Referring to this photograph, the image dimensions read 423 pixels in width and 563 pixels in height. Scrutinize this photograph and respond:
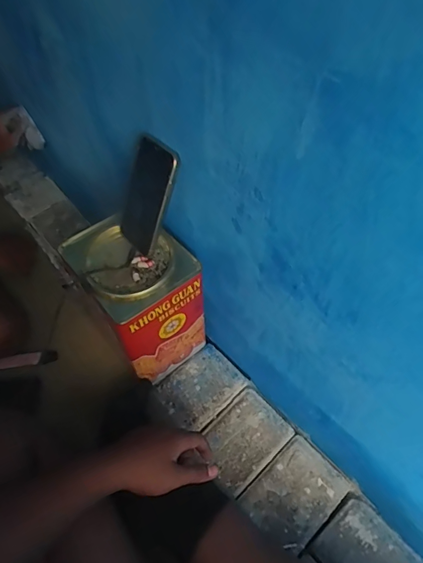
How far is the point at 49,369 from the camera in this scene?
0.744 metres

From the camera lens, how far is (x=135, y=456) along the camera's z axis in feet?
1.555

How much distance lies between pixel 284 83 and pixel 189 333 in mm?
438

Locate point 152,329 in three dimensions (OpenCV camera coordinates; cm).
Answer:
(-8.2, 6.8, 56.5)

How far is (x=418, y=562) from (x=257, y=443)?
26.1 centimetres

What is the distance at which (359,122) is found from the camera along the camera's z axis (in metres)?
0.259

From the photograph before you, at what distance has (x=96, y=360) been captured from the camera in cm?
79.5

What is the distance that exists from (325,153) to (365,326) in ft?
0.551

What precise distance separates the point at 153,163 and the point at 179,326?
0.807ft

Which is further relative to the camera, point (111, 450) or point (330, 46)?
point (111, 450)

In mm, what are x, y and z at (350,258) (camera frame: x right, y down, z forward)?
(118, -19, 341)

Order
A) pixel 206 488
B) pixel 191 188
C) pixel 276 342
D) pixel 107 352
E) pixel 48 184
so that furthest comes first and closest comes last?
pixel 48 184, pixel 107 352, pixel 206 488, pixel 276 342, pixel 191 188

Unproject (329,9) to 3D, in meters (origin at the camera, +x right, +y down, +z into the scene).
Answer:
(0.070, -0.160, 0.236)

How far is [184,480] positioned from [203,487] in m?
0.140

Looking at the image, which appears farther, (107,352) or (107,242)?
(107,352)

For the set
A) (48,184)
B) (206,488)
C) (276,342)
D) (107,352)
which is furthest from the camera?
(48,184)

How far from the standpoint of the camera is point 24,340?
0.707m

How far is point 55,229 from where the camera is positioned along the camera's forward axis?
3.090 ft

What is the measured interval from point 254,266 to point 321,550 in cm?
41.7

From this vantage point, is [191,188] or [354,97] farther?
[191,188]

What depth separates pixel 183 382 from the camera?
701 millimetres

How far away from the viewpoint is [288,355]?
21.25 inches

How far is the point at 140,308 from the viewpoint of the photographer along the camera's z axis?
1.699ft
